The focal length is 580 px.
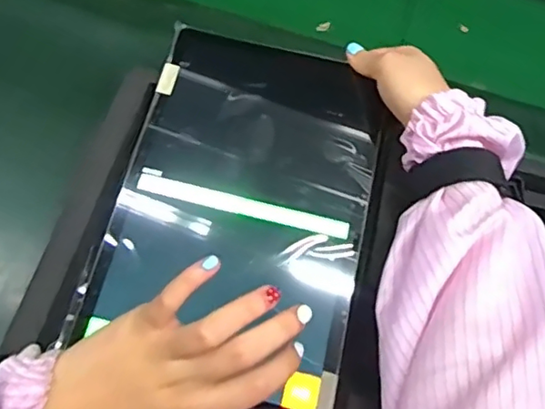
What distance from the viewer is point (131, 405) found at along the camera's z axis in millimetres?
318

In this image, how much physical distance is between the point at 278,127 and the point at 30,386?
21.7cm

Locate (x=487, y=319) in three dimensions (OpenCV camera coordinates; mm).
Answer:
(102, 52, 288)

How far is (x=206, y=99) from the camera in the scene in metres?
0.417

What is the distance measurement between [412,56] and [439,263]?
151mm

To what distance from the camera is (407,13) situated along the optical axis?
1.705 feet

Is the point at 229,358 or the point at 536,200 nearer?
the point at 229,358

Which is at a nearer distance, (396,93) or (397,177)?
(396,93)

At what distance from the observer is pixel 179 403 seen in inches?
12.56

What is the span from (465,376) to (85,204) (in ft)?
0.828

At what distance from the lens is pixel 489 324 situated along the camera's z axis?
0.287 meters

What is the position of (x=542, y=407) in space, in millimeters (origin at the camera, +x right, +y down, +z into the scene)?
(113, 81, 259)

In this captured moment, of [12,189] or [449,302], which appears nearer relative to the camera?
[449,302]

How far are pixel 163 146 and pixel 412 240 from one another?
0.185 metres

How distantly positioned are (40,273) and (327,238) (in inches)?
7.26

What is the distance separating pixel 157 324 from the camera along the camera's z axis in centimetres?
31.7

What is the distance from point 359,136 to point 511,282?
0.511 feet

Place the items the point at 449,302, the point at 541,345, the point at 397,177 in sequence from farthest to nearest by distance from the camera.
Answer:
1. the point at 397,177
2. the point at 449,302
3. the point at 541,345

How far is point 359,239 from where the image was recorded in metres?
0.396

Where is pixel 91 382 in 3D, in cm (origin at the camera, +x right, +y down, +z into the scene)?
(-9.3, 8.7, 31.9)

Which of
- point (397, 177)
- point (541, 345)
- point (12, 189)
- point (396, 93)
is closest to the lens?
point (541, 345)

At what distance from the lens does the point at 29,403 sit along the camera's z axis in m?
0.311

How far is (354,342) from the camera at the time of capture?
1.242ft
